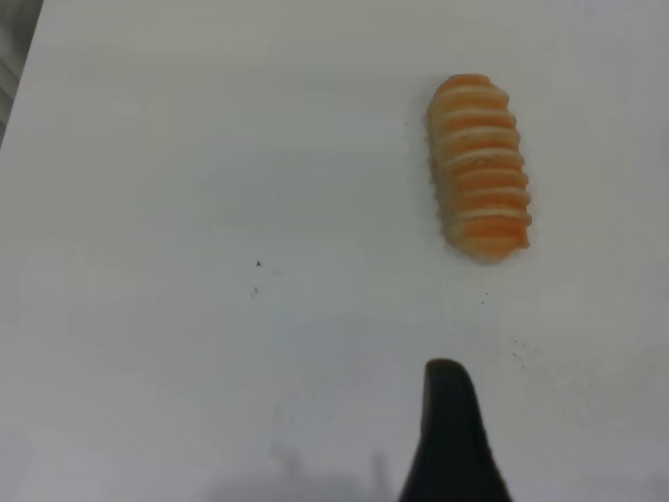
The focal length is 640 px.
Question: Find the bread. Give the pixel, then the depth in centimeters. If something is missing from the image, reply "skip".
Answer: [481, 165], 45 centimeters

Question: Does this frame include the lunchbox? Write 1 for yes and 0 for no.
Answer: 0

Question: For this image, determine the depth of the spot at pixel [543, 118]. (Unit: centimeters) Roughly is fine. Just the number.
Answer: 52

